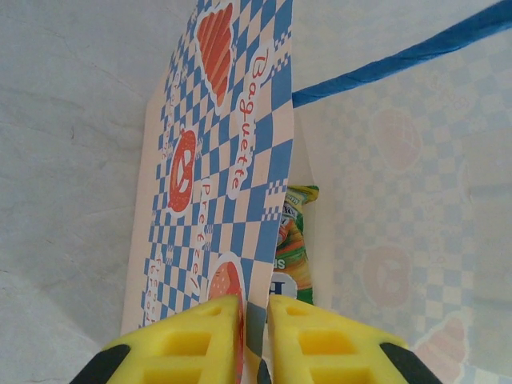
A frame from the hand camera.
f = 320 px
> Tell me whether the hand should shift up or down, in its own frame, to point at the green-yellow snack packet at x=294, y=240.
down
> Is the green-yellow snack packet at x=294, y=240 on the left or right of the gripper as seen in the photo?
right
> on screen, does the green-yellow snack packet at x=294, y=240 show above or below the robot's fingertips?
above
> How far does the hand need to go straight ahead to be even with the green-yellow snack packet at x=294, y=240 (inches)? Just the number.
7.9
